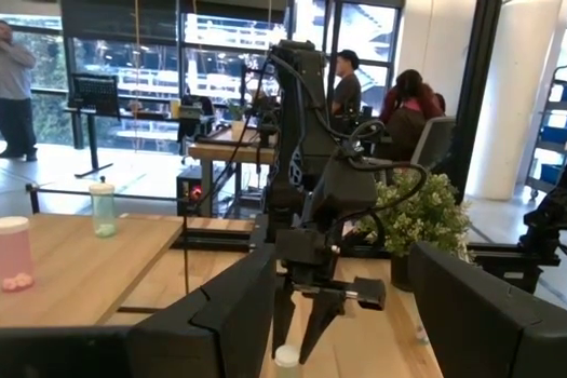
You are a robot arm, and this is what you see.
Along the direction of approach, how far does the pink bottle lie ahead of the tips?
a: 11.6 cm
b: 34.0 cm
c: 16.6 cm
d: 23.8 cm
c: 16.6 cm
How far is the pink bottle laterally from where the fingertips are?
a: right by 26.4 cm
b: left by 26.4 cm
b: left by 26.4 cm
